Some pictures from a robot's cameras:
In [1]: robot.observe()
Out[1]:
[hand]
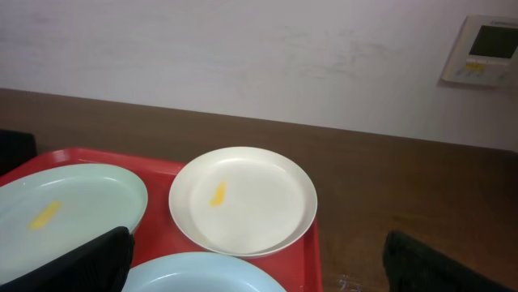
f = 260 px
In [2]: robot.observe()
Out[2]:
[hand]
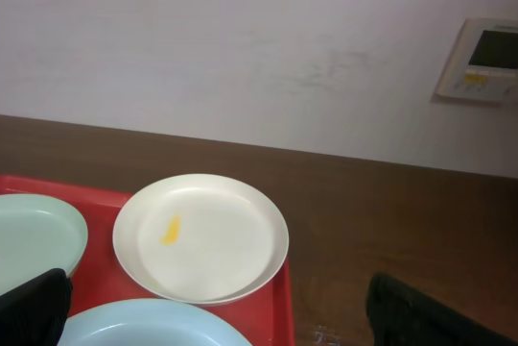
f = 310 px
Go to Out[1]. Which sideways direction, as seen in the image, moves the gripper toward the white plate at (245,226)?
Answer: Left
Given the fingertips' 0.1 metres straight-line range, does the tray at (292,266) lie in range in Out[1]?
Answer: No
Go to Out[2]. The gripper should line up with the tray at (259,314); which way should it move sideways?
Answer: Right
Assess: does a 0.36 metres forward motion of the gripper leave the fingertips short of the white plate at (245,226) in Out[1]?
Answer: No
